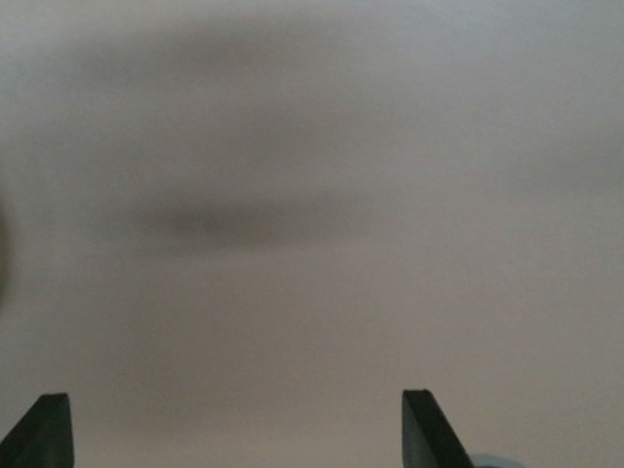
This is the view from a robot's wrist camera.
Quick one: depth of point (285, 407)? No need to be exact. 16 inches, roughly.
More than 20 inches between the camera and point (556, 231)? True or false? False.
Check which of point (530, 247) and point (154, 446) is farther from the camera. My answer is point (154, 446).
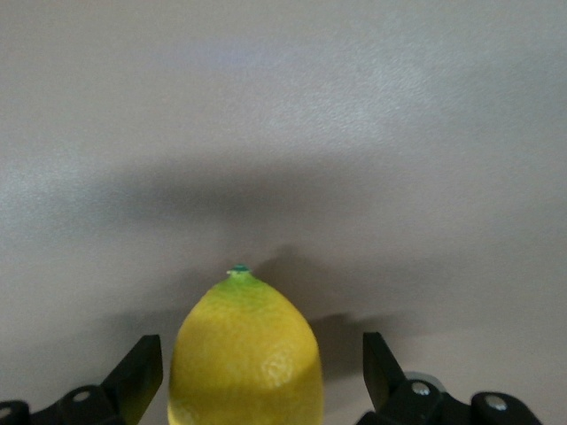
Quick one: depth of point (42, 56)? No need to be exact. 6 inches, roughly.
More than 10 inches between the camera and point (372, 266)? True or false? False.
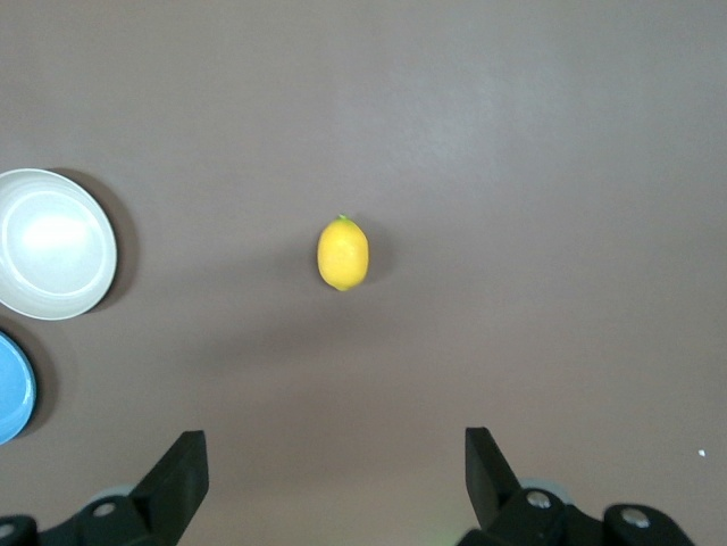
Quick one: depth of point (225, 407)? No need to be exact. 25 inches, roughly.
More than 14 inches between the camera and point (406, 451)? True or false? True.
